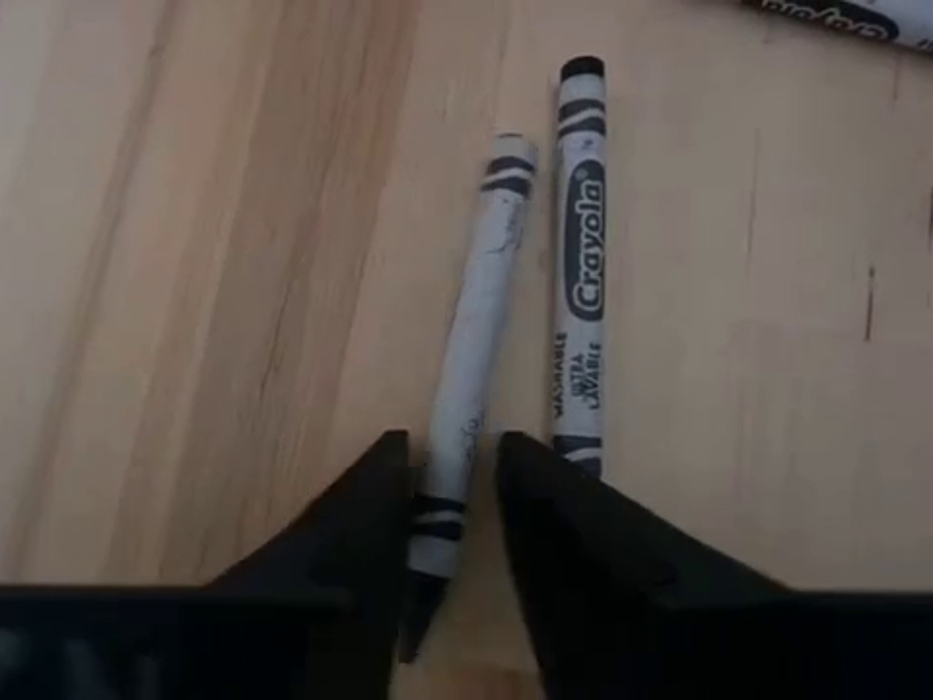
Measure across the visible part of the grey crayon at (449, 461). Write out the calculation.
Real span: about 7.7 cm
Edges: (410, 659), (514, 134)
Span in pixels = sqrt((514 - 410)^2 + (659 - 134)^2) = 535 px
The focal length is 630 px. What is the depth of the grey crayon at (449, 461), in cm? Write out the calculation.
Distance from the camera = focal length * real span / span in pixels = 630 * 7.7 / 535 = 9.1 cm
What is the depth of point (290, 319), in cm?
9.4
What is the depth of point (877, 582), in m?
0.08
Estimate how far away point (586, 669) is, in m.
0.07
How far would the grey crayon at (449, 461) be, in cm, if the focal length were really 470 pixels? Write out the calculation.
Distance from the camera = focal length * real span / span in pixels = 470 * 7.7 / 535 = 6.8 cm
